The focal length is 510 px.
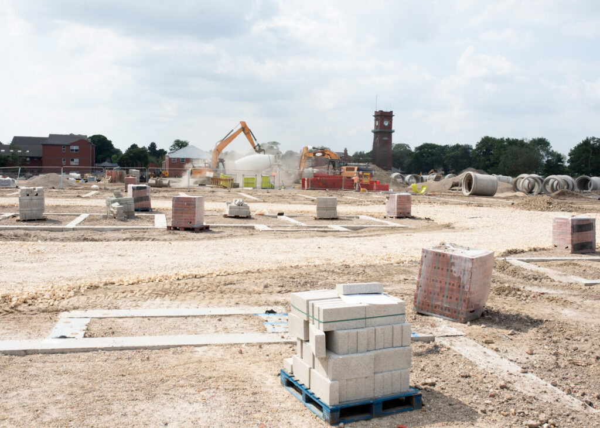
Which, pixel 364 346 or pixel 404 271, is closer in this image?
pixel 364 346

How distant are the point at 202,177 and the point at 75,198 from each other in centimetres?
2235

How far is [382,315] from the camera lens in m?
4.64

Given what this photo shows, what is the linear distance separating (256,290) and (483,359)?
13.4 feet

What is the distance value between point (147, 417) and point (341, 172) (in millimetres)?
46117

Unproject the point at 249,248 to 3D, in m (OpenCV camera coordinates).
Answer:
(-1.32, 0.90, 13.15)

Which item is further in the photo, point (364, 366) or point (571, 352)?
point (571, 352)

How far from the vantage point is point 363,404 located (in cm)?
444

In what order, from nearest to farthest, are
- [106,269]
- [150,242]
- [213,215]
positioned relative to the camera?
[106,269] < [150,242] < [213,215]

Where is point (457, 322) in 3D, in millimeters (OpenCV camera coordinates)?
(2212, 1524, 7109)

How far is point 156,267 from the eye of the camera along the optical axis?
10531mm

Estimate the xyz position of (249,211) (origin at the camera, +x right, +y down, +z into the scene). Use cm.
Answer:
(-202, -12, 2014)

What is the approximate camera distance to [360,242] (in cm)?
1478

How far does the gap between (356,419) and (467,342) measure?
8.37 ft

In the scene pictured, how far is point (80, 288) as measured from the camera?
8.44 m

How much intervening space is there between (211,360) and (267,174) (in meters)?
55.1

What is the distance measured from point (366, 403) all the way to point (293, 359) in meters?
0.84

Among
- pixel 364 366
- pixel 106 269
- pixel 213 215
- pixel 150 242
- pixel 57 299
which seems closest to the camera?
pixel 364 366

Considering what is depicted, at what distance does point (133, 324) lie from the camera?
673 cm

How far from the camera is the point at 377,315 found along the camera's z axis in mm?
4613

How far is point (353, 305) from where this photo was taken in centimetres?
452

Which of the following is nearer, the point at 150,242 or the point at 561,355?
the point at 561,355

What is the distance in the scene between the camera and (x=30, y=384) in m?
4.82
